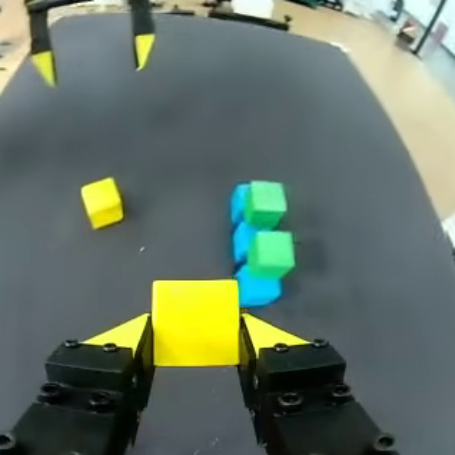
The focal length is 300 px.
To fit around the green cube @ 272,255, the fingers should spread 1.4 inches.
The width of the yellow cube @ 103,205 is 1.2 inches.
